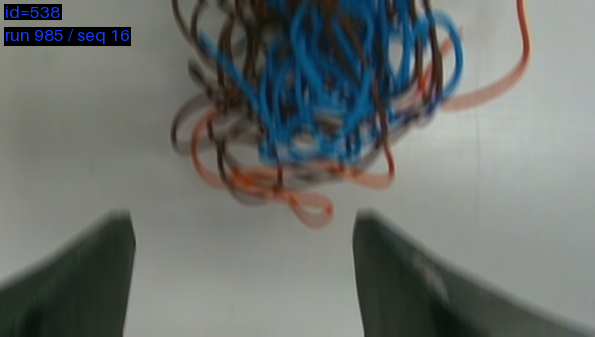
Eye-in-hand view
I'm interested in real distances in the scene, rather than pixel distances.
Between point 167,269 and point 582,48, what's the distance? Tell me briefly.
0.176 meters
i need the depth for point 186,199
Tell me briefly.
Roughly 0.222 meters from the viewpoint.
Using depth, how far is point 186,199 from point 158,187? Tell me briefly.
Best guess: 0.011 meters.
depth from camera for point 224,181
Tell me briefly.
Depth: 0.213 meters.
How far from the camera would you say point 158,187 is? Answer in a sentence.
It's roughly 0.220 meters from the lens.
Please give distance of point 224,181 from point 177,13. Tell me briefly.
Straight line: 0.063 meters.
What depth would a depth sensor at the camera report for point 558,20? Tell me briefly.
Approximately 0.208 meters.
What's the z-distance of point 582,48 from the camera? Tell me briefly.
0.211 meters or so.
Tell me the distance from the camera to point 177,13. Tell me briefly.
Estimated at 0.198 meters.
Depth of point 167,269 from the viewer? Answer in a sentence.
I'd say 0.231 meters.
